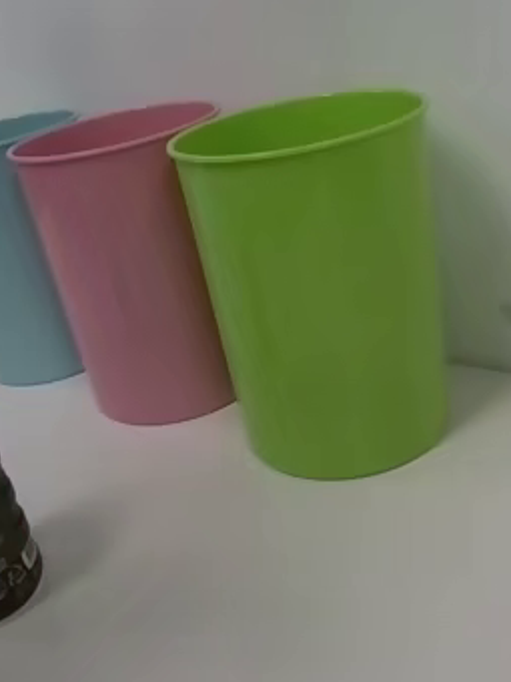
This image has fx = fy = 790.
1. From where this photo was taken, how far away is the spot at pixel 141,426? In inches, please. A rough figure will do. Number only.
25
2. Determine whether the spot at pixel 219,384 is positioned farther from the camera than the spot at pixel 391,668. (yes/no)
yes
3. When you look at this photo, can you tell me which of the two, the spot at pixel 365,15 or the spot at pixel 349,618, is positioned farther away from the camera that took it?
spot at pixel 365,15
4. How far is the spot at pixel 77,666 from where the picture was taken? In inches, please. A rough figure will do. Number only.
17
